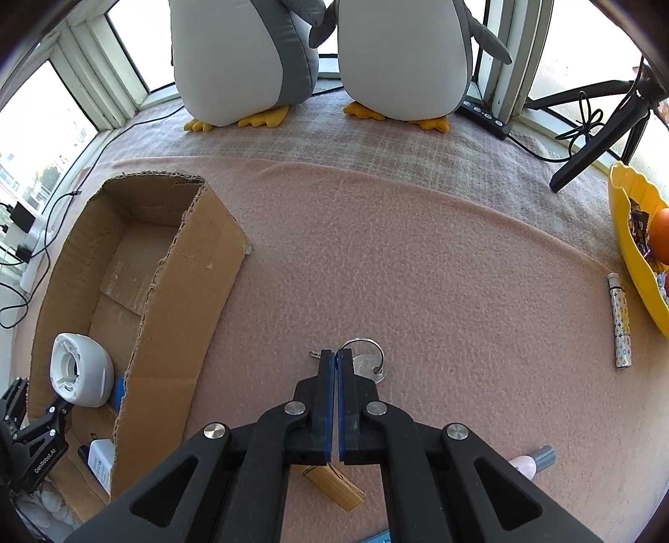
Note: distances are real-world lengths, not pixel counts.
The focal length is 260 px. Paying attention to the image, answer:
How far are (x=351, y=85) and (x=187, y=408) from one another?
0.957 ft

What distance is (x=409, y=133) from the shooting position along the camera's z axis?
0.661 feet

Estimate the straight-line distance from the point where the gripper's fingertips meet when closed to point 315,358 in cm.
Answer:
1.8

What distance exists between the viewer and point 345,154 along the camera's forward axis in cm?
19.6

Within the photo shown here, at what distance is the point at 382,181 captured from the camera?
178 mm

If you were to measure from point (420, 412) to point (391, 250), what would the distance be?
0.098 m

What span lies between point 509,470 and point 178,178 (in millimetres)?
192

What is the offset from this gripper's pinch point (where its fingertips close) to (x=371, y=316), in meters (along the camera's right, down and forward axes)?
(0.019, -0.022, 0.017)

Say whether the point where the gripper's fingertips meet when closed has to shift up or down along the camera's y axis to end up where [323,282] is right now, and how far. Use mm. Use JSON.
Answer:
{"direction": "up", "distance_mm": 41}

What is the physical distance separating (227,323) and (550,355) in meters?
0.213

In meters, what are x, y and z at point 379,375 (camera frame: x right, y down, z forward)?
(0.024, 0.046, 0.134)

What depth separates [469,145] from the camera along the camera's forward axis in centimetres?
19.1

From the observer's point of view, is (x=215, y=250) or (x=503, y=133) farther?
(x=503, y=133)

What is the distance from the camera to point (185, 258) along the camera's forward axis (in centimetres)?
10.7

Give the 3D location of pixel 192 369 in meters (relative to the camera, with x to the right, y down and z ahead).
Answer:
(-0.084, 0.047, 0.131)

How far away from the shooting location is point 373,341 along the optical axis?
5.55 inches

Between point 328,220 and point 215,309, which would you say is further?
point 328,220

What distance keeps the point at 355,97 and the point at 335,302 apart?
0.200m

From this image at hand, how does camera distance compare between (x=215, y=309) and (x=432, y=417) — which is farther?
(x=215, y=309)

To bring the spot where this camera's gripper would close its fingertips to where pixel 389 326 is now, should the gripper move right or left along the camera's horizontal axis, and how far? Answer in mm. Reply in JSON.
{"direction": "right", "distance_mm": 29}

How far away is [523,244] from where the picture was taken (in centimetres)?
15.0

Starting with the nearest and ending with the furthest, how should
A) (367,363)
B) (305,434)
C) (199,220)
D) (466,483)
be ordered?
1. (466,483)
2. (305,434)
3. (199,220)
4. (367,363)

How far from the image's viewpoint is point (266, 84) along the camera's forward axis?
187 mm

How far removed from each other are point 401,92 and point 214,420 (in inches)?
11.28

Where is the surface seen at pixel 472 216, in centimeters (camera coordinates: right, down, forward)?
(9.8, -5.3, 16.1)

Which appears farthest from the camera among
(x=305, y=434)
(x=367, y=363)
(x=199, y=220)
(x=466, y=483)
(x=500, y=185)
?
(x=500, y=185)

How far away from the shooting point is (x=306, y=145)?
8.13 inches
